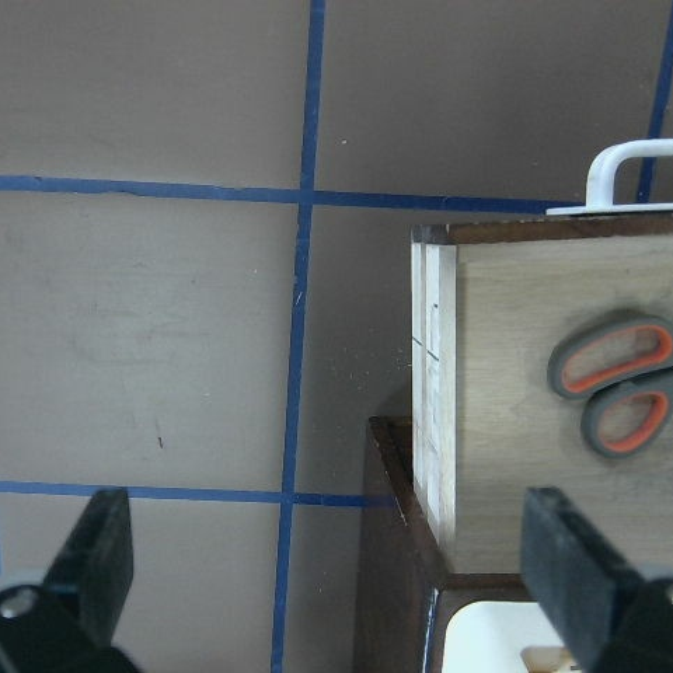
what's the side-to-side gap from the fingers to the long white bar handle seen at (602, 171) 13.9 centimeters to the right
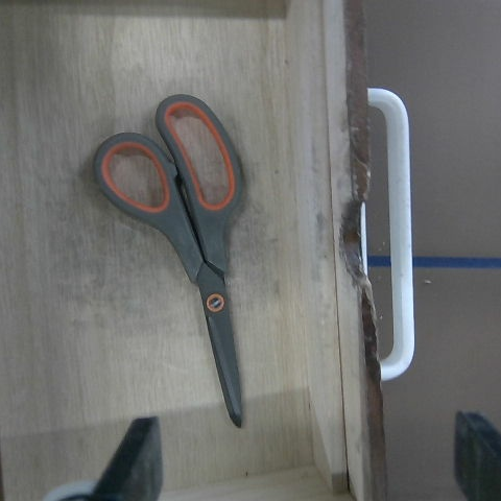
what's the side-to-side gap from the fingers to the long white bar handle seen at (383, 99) 4.9 centimeters to the right
